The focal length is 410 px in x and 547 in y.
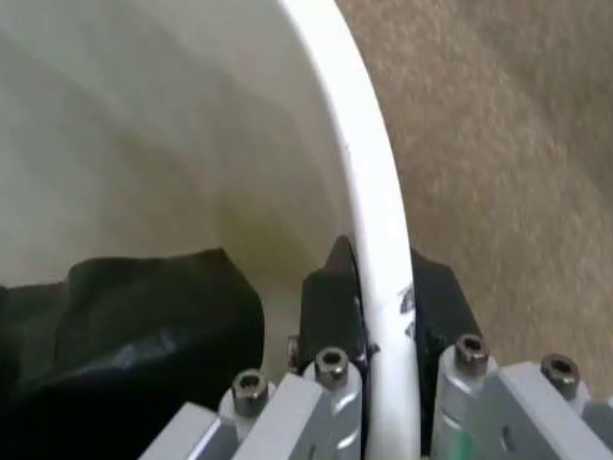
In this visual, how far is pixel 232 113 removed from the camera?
166mm

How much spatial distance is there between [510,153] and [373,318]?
10.66 inches

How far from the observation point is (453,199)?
0.325 metres

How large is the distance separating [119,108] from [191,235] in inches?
2.20

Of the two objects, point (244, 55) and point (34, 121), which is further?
point (34, 121)

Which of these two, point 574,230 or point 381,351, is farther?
point 574,230

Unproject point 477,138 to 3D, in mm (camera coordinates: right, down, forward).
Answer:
(141, -57, 332)

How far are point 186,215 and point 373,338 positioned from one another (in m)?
0.136

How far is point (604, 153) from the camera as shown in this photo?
29.9 centimetres

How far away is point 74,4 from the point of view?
170 mm

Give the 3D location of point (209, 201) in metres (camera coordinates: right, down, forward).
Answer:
(-0.047, -0.010, 0.199)

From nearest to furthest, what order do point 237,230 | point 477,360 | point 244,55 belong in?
point 477,360 < point 244,55 < point 237,230

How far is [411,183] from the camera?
1.111 feet

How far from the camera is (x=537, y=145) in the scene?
1.037 ft

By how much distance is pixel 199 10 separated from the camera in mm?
151

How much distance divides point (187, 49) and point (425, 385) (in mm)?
129

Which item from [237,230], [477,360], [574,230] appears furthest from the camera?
[574,230]

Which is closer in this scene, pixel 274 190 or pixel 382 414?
pixel 382 414

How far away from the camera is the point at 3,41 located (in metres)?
0.181

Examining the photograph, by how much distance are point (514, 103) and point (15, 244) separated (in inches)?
14.02

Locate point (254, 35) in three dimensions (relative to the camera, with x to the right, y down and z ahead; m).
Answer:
(-0.018, -0.049, 0.141)

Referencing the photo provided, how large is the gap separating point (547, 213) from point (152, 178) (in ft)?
0.907

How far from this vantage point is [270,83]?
14.5cm
